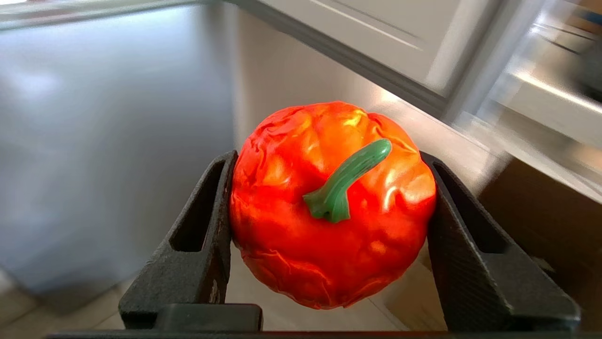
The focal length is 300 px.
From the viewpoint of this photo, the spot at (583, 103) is 399 millimetres away.
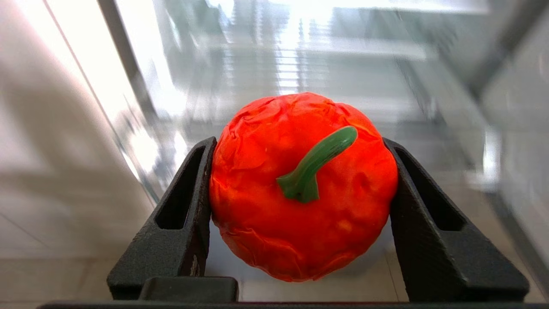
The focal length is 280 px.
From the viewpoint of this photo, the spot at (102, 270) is 1058 millimetres away.
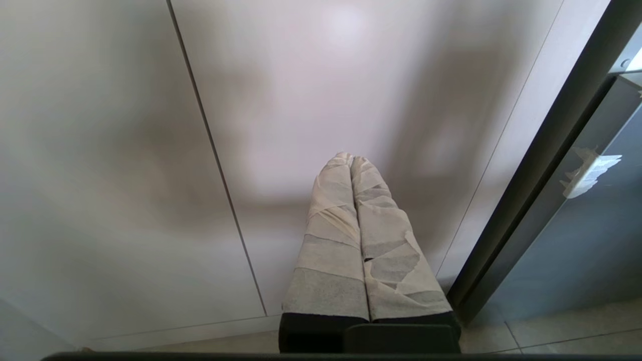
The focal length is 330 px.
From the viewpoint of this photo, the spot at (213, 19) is 345 millimetres away.
